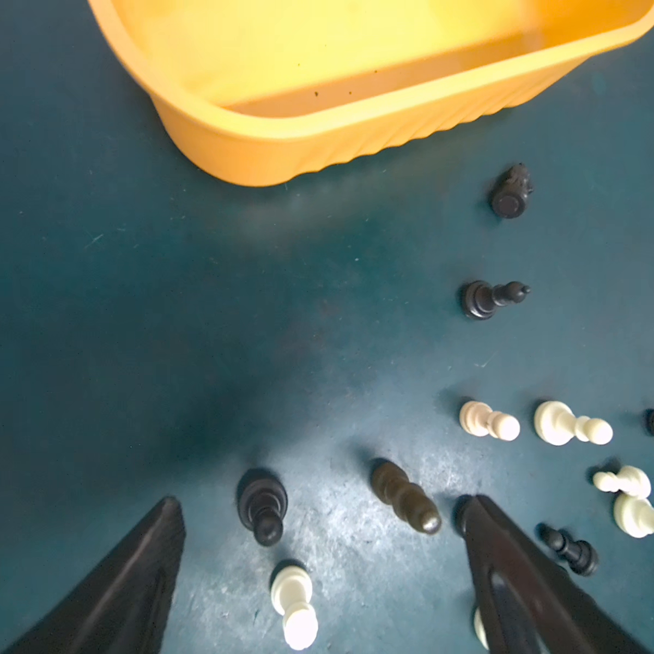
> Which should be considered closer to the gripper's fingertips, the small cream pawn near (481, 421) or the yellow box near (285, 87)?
small cream pawn
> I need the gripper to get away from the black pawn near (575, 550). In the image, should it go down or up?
up
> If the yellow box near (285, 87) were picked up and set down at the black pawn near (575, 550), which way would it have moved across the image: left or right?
right
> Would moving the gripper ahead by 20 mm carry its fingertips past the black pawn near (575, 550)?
No
